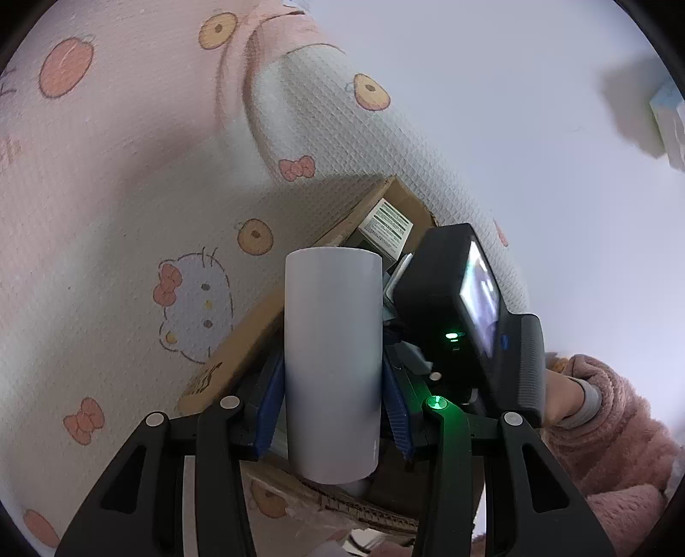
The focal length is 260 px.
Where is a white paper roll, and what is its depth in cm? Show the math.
Position in the image: (334, 287)
Opposite edges: (285, 365), (380, 365)
Apparent size = 380 - 285 = 95 px
Actual size: about 3.8 cm
Distance = focal length * actual size / apparent size = 260 * 3.8 / 95 = 10.4 cm
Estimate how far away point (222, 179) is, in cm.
32.1
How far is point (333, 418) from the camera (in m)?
0.092
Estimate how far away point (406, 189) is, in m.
0.275
